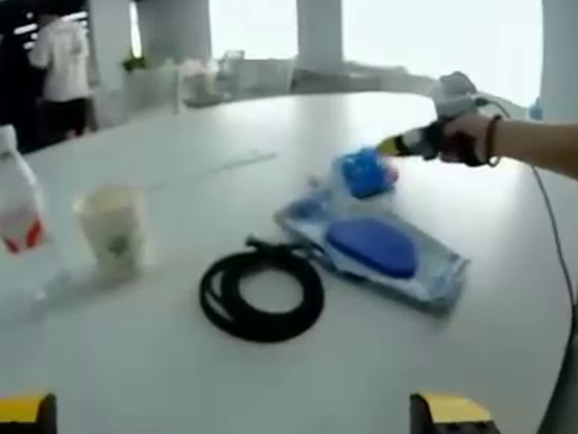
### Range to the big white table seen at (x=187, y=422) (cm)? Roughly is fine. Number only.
17

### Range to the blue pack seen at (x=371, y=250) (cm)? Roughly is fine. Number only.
33

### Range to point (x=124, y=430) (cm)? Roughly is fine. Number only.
16

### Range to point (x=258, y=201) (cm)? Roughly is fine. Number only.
44

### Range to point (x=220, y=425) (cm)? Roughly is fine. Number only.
17

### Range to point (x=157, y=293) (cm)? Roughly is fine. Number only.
27

